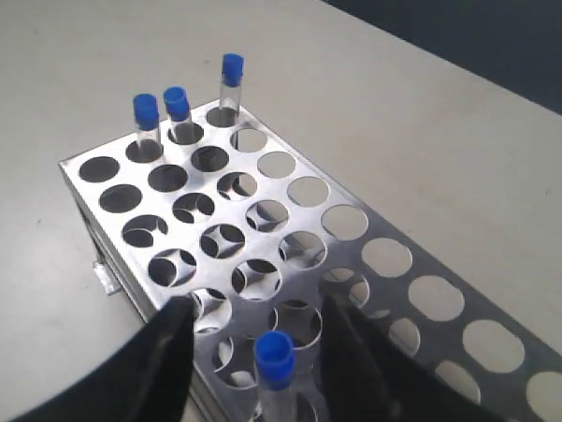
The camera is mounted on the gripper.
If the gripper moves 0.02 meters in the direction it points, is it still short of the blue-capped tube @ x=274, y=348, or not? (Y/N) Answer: N
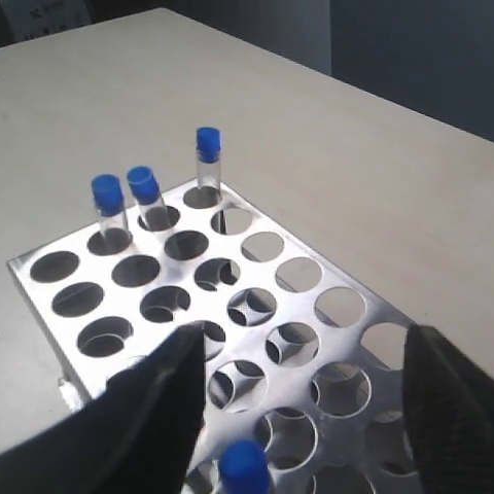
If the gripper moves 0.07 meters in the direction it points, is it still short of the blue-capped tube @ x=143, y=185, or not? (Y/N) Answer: Y
